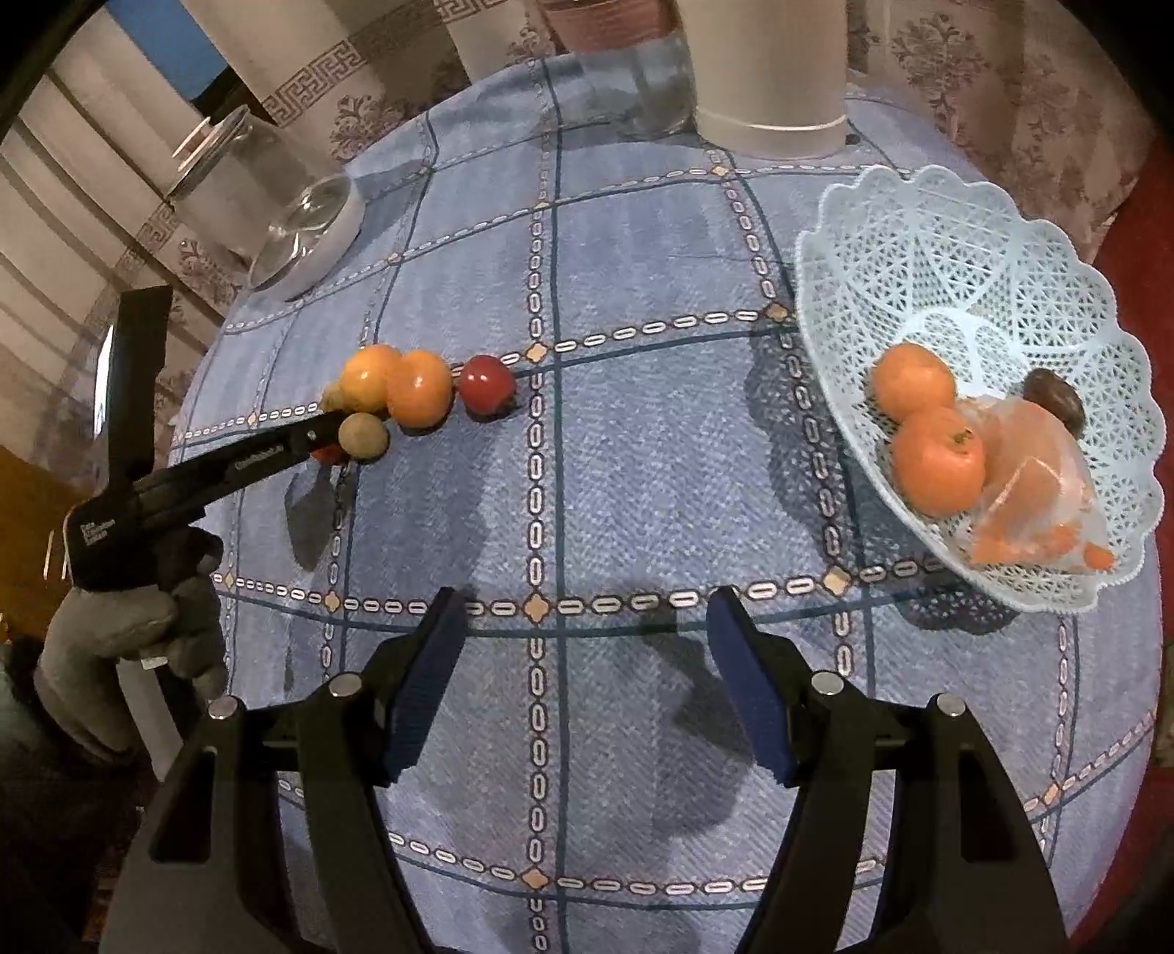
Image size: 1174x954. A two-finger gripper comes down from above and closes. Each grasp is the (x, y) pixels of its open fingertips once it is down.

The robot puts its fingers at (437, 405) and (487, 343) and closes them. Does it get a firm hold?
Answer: No

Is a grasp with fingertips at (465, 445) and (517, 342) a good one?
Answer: Yes

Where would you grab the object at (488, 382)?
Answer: [[457, 426], [527, 358]]

